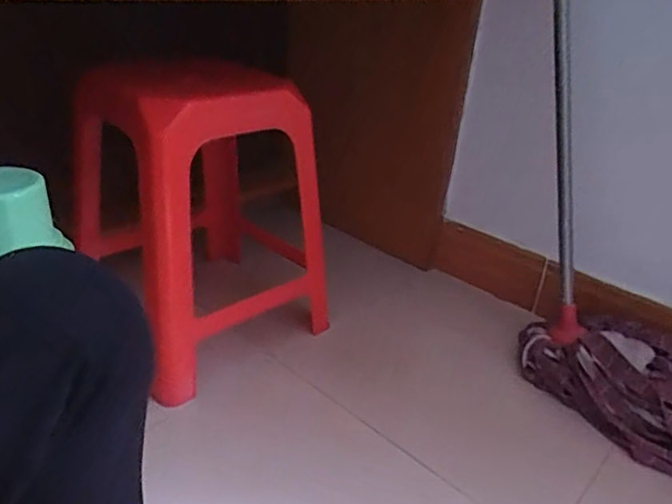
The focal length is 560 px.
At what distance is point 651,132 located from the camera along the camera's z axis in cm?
89.2

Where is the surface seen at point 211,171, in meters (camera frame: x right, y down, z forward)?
(-0.250, -0.161, 1.125)

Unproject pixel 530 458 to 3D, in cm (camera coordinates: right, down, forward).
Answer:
(29.2, 31.0, 84.4)

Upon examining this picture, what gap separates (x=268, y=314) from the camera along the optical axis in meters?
1.080

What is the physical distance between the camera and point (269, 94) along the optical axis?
32.51 inches

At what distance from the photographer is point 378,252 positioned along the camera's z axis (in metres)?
1.363

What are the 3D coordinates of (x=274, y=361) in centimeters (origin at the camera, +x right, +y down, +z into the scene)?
(-10.6, 18.9, 97.0)

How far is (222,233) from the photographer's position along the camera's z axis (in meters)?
1.214

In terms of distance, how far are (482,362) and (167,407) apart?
22.57 inches

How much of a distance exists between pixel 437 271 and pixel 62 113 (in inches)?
32.40

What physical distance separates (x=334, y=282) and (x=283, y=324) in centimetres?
23.0

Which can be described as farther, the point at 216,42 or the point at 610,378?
the point at 216,42

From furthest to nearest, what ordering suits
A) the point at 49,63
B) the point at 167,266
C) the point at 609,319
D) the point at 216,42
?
the point at 216,42, the point at 609,319, the point at 49,63, the point at 167,266

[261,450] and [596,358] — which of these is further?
[596,358]

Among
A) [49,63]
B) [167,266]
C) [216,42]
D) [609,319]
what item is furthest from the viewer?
[216,42]

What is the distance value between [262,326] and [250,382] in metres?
0.145

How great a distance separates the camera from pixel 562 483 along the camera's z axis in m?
0.799

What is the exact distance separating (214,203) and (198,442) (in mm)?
521

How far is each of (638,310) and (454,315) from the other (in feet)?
1.153

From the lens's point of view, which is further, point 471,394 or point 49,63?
point 471,394

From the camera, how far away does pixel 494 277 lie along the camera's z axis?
1.262 m

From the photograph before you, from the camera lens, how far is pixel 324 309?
1.035 m

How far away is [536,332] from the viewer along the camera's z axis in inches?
40.22
